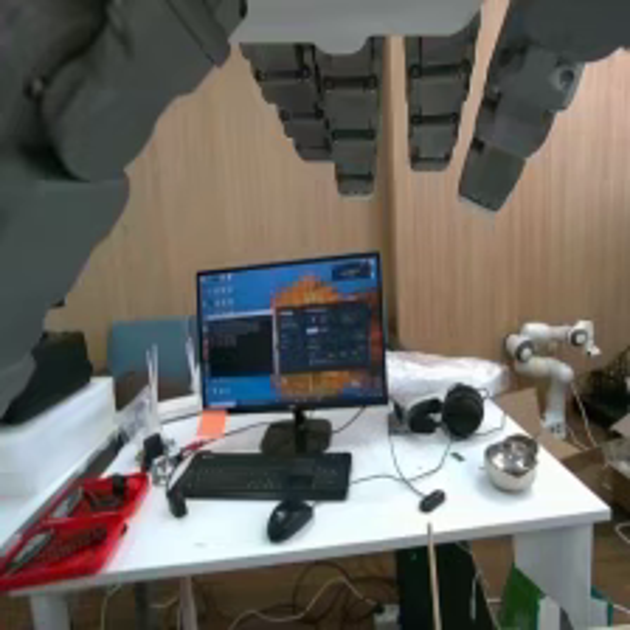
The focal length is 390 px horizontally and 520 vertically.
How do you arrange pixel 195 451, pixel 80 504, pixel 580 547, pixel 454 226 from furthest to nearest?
pixel 454 226
pixel 195 451
pixel 80 504
pixel 580 547

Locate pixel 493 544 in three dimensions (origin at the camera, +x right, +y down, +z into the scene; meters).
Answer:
(0.818, 0.816, 1.794)

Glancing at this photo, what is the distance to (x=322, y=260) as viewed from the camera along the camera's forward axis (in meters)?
1.101

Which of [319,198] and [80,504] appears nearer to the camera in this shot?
[80,504]

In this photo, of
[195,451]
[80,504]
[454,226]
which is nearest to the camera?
[80,504]

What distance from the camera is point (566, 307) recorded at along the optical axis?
2.726 metres

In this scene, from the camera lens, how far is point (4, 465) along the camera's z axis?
38.81 inches

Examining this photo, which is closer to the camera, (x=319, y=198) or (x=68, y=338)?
(x=68, y=338)

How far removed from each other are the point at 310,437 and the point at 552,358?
2.376m

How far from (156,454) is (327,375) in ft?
1.704

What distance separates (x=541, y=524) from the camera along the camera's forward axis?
2.482 feet

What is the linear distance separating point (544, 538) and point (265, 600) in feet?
4.110

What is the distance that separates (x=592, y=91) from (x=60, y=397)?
10.795 feet

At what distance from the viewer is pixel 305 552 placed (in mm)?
751

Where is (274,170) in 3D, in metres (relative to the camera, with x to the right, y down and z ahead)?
(-0.319, -0.765, 2.727)

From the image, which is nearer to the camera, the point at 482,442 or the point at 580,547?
the point at 580,547

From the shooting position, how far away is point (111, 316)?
280.5cm

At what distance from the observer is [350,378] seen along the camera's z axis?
1.085 m

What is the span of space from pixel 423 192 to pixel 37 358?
86.38 inches

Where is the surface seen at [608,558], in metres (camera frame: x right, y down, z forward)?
(1.292, 0.823, 1.708)

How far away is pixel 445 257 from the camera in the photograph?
2588 millimetres

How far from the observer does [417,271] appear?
2594mm

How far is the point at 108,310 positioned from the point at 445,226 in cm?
243.4
